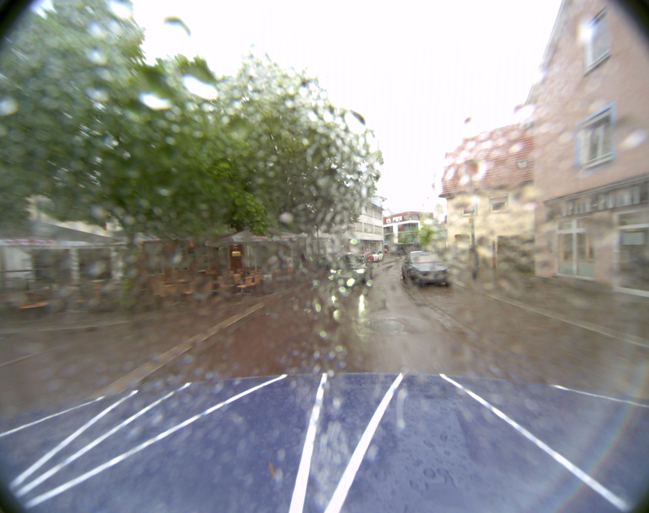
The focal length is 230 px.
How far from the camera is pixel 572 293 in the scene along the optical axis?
24.9ft

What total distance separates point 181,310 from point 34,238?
16.2 ft

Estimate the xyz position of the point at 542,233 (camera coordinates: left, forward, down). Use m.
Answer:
(-8.37, 8.81, -0.99)

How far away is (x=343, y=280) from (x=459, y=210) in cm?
1309

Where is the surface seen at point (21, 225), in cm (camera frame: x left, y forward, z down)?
(963, 721, -107)

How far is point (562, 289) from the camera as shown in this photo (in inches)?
314

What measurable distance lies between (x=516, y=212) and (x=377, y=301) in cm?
1491

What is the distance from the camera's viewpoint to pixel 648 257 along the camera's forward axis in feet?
18.5

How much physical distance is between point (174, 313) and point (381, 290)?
810 centimetres

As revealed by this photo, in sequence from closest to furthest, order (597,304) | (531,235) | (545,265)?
(597,304) → (545,265) → (531,235)

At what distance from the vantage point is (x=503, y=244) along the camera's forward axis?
12.7 meters

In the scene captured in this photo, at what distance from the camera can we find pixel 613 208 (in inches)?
244

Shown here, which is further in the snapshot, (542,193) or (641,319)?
(542,193)

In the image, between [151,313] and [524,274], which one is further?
[524,274]

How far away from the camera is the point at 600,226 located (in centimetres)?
661

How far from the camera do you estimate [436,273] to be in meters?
9.29

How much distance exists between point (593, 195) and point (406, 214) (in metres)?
69.8

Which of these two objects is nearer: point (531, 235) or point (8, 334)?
point (8, 334)

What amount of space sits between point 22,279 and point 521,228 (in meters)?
28.3

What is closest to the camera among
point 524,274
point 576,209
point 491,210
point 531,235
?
point 576,209

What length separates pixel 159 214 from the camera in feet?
24.5

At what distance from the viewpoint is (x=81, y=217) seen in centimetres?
721

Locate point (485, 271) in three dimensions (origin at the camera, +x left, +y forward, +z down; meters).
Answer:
(-12.21, 17.42, 0.94)
